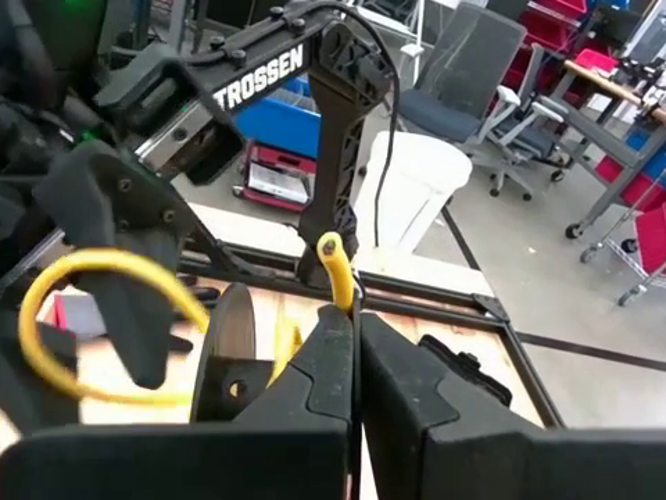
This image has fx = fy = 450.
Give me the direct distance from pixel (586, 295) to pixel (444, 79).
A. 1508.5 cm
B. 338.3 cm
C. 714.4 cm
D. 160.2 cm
D.
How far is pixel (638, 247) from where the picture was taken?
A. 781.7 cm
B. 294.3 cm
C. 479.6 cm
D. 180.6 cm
B.
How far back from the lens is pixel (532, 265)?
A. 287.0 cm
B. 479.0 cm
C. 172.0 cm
A.
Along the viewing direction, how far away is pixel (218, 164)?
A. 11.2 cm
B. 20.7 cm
B.
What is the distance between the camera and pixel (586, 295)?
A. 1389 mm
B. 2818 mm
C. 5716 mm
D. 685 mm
B.
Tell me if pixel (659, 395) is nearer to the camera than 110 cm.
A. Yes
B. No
B.
